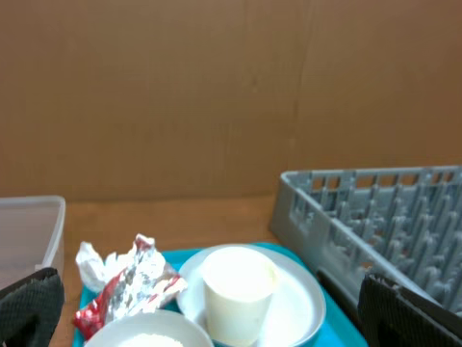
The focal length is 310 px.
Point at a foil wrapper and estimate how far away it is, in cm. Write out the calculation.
Pixel: (147, 283)
Edges: (77, 327), (165, 259)
Apparent span = sqrt((165 - 77)**2 + (327 - 259)**2) = 111 px
True span ~ 11.6 cm
Depth = focal length * true span / apparent span = 310 * 11.6 / 111 = 32.4 cm
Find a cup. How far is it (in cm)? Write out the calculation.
Pixel: (240, 271)
Edges: (204, 296), (271, 296)
Apparent span = 271 - 204 = 67 px
True span ~ 6.5 cm
Depth = focal length * true span / apparent span = 310 * 6.5 / 67 = 30.1 cm
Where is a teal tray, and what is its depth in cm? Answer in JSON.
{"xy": [340, 326], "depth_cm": 36.6}
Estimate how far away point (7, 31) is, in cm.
50.4
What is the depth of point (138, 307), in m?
0.325
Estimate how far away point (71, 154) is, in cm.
59.8
